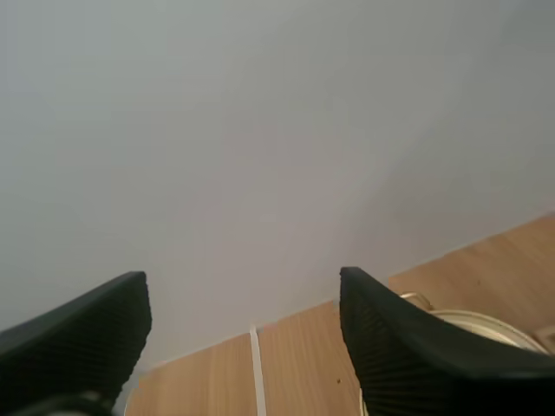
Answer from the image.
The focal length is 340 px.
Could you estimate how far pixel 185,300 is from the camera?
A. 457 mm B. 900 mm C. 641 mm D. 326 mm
A
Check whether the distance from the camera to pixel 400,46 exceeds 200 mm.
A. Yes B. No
A
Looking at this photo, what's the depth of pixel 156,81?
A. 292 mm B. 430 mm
A
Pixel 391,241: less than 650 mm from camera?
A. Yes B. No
A
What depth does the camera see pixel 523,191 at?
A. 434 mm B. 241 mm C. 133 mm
A
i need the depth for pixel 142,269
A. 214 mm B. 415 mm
B
